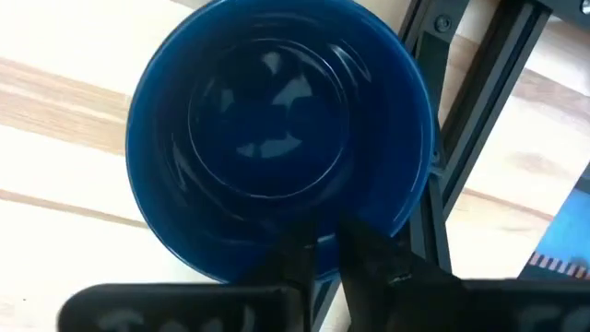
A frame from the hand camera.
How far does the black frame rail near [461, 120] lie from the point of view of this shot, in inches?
~7.6 in
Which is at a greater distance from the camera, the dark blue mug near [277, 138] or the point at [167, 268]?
the point at [167, 268]
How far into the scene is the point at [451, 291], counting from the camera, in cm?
~4.1 cm
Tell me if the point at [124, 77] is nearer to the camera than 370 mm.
yes
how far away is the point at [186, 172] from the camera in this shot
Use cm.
~13.9 cm
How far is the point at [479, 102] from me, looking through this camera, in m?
~0.185 m
